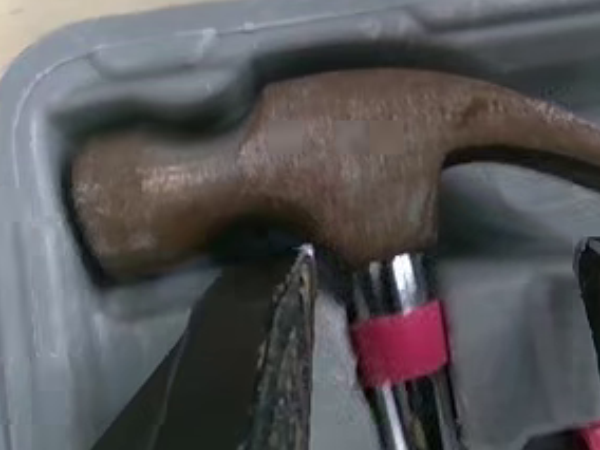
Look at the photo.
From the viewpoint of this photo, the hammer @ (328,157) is 103 millimeters away.
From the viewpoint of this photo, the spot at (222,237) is 105 millimeters away.
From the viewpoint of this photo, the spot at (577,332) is 105 millimeters away.
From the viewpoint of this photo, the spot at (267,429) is 71 millimeters away.
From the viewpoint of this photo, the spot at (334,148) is 103 millimeters away.
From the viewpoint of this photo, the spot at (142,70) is 104 millimeters away.
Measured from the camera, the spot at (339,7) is 106 millimeters away.
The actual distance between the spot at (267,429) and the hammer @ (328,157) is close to 41 millimeters.
